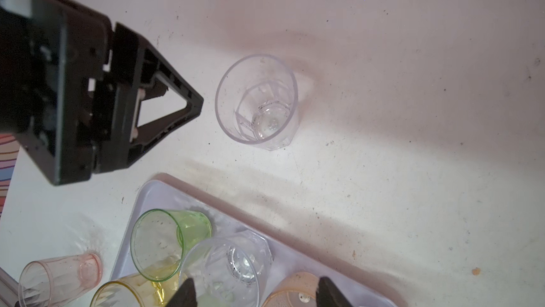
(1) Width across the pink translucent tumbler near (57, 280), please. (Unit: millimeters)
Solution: 70 mm.
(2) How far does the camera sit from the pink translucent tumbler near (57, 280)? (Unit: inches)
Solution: 12.3 in.
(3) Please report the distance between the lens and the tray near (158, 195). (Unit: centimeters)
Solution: 34.0 cm.
